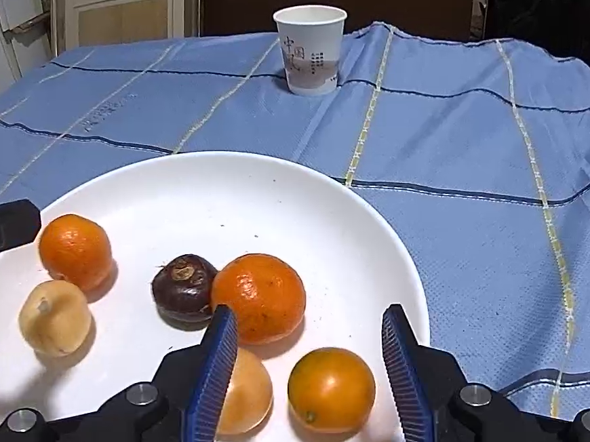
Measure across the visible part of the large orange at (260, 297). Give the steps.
True size ≈ 4.4 cm
Endpoints: (231, 262), (290, 333)
Size in the image = √((290 − 231)² + (333 − 262)²) = 92 px
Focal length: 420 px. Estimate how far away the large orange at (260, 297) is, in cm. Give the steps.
Distance from the camera = focal length × true size ÷ size in the image = 420 × 4.4 ÷ 92 = 20.1 cm
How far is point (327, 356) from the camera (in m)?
0.162
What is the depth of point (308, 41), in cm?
38.0
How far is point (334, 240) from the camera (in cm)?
24.5
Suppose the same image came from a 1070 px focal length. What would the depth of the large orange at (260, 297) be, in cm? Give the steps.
Distance from the camera = focal length × true size ÷ size in the image = 1070 × 4.4 ÷ 92 = 51.2 cm
